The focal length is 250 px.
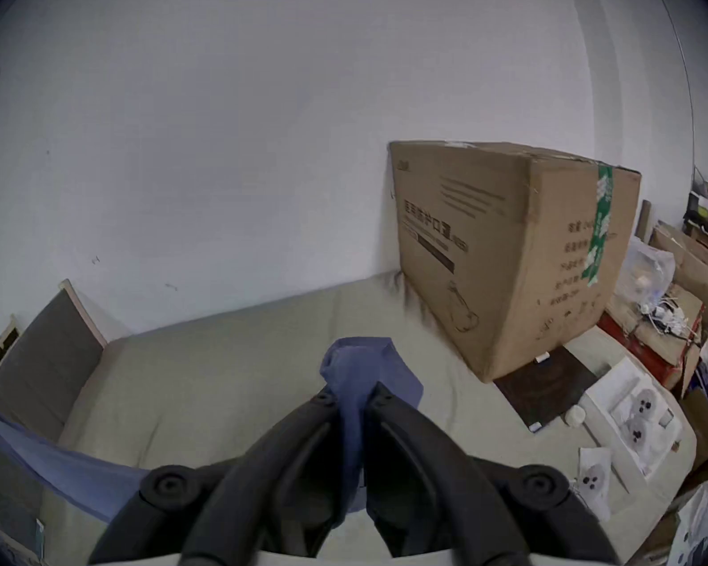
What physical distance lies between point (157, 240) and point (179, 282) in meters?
0.190

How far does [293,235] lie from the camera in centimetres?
87.1

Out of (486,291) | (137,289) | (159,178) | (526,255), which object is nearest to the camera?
(526,255)

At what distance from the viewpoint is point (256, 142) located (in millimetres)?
683

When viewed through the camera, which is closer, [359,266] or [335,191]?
[335,191]

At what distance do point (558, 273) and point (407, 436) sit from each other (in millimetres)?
505

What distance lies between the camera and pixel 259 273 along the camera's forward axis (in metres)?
0.909

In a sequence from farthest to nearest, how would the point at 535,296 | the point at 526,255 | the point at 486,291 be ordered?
the point at 486,291 > the point at 535,296 > the point at 526,255

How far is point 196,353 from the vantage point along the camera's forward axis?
74.1 centimetres

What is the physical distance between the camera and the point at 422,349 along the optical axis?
655 mm

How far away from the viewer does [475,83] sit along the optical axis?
0.689 metres

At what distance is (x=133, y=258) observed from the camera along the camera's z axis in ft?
2.429

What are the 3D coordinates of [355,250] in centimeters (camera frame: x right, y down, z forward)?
(0.6, -12.4, 95.7)

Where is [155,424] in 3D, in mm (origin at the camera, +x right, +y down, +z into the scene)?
(-557, 402, 491)

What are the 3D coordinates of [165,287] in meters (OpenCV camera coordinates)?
(-0.756, 0.018, 0.835)

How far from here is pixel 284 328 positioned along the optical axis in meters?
0.806

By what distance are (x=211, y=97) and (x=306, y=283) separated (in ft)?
2.485

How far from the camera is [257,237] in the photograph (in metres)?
0.842

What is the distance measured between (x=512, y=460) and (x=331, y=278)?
2.751ft

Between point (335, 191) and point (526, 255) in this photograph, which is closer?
point (526, 255)

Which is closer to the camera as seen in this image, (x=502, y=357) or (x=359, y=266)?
(x=502, y=357)

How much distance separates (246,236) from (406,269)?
60.3 centimetres

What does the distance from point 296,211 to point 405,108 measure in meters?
0.524
